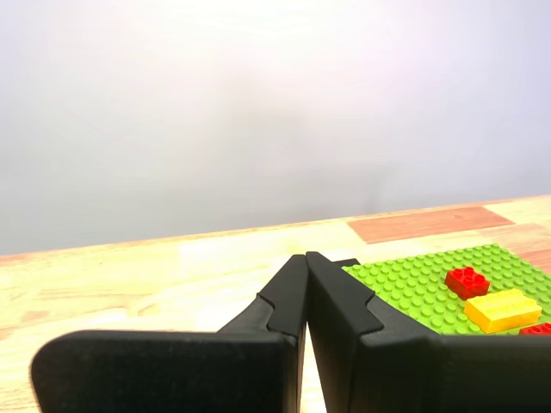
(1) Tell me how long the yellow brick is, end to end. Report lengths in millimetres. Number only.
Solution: 69
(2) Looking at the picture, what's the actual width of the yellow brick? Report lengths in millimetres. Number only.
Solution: 39
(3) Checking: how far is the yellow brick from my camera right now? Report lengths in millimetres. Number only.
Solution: 333
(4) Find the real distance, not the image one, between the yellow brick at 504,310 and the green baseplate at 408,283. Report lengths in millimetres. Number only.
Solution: 99
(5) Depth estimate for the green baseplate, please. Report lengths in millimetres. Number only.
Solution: 405
